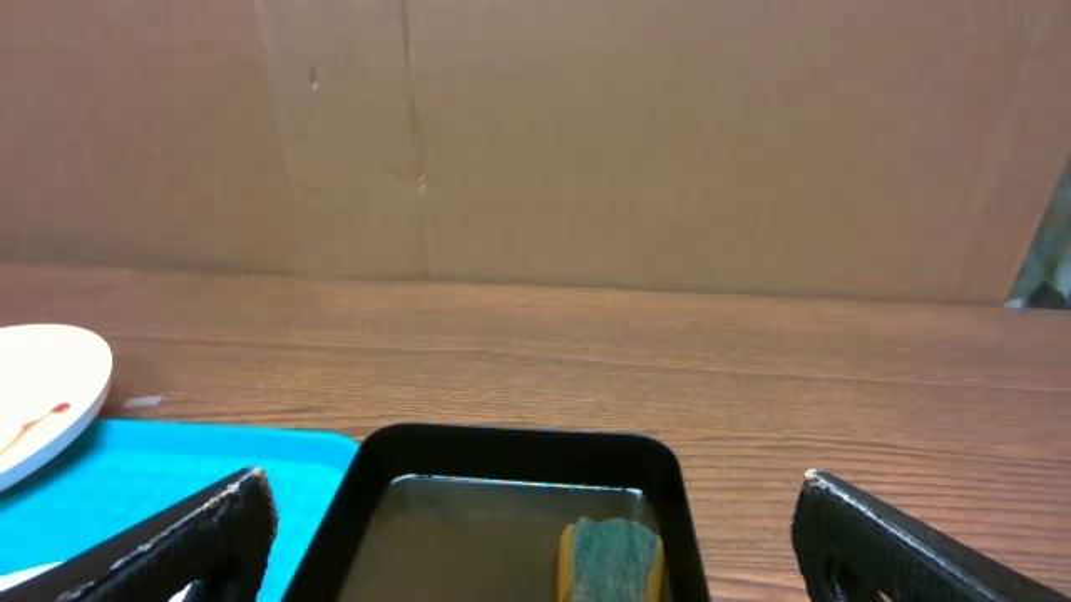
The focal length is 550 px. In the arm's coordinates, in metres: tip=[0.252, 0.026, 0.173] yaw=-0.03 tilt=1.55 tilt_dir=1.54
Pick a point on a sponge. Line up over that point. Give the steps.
Sponge: pixel (611, 549)
Going straight down, the gripper lands: below the image
Offset right in the image ~ 0.041 m
Offset up in the image ~ 0.117 m
Image right, in the arm's axes = (cos(yaw), sin(yaw)) = (cos(-0.03), sin(-0.03)) = (1.000, -0.030)
Image up, in the arm's axes = (-sin(yaw), cos(yaw)) = (0.030, 1.000)
Move = offset right * image right + offset up * image up = 0.041 * (1.000, -0.030) + 0.117 * (0.030, 1.000) = (0.045, 0.116) m
Target = tip + move = (0.252, 0.026) + (0.045, 0.116) = (0.297, 0.142) m
Distance to move = sqrt(0.045**2 + 0.116**2) = 0.124 m
Lined up already (within 0.02 m)? 0.124 >= 0.02, so no
